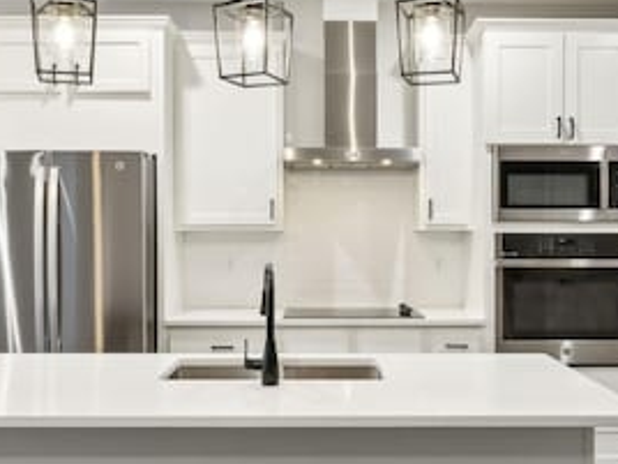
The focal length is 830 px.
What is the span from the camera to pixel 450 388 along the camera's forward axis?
239 centimetres

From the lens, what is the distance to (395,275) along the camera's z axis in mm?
4912

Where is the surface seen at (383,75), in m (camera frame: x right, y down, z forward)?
(0.45, -0.92, 4.85)

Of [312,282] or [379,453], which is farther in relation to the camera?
[312,282]

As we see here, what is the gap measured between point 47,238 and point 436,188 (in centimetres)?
207

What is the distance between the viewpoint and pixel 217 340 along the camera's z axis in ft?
14.2

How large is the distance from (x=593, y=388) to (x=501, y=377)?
292 millimetres

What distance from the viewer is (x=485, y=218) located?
4.36 m

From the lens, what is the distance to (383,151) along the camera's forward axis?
444cm

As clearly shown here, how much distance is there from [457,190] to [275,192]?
39.9 inches

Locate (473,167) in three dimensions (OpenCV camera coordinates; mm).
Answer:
(919, -358, 4549)

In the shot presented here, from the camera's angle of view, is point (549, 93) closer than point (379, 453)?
No

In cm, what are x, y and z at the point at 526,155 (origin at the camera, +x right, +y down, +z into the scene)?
(115, -40, 429)

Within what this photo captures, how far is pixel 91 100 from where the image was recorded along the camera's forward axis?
4.38m

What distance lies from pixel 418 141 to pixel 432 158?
0.13 m

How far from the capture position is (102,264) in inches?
161

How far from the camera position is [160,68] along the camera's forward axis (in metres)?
4.35

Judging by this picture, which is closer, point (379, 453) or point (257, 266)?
point (379, 453)

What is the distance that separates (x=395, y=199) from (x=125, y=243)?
1.65 m

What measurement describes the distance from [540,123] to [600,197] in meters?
0.50

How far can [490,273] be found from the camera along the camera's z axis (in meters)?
4.28
